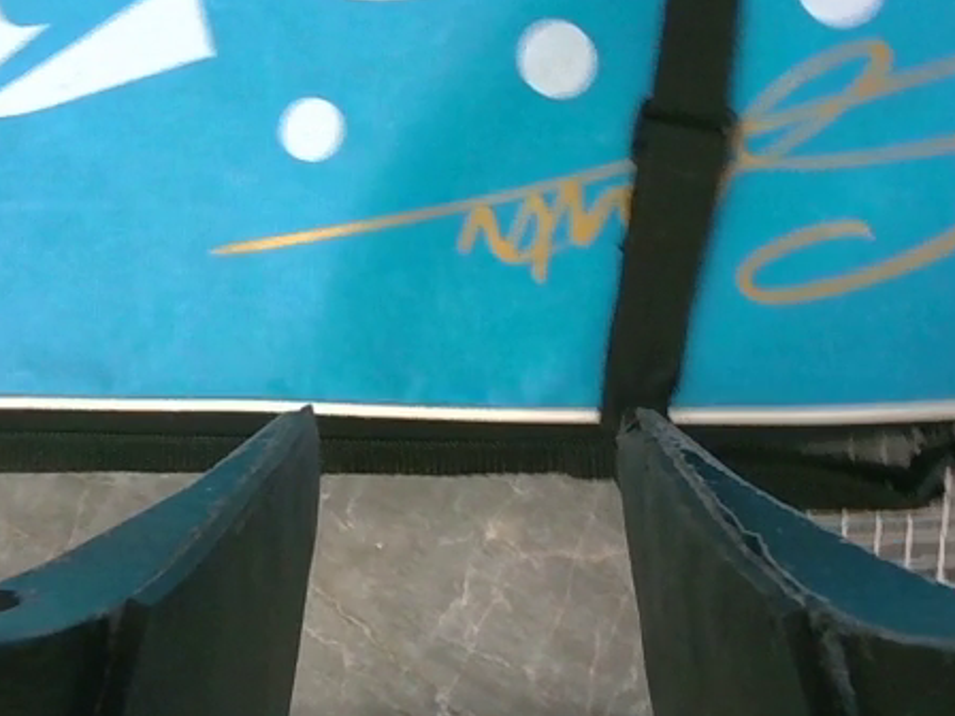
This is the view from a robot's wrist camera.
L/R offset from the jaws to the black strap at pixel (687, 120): right: 5.0 cm
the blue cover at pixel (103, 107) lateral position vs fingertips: left: 9.4 cm
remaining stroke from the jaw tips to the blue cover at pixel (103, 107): 10.9 cm
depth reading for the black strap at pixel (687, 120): 21.6 cm
